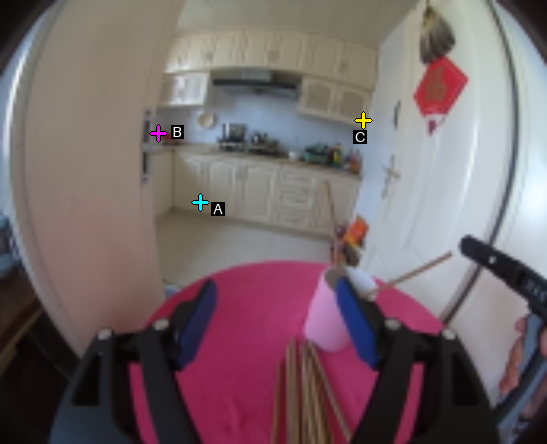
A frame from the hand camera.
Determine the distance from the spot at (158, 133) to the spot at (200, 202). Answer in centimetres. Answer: 121
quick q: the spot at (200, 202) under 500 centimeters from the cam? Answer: Yes
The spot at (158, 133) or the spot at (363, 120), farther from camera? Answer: spot at (158, 133)
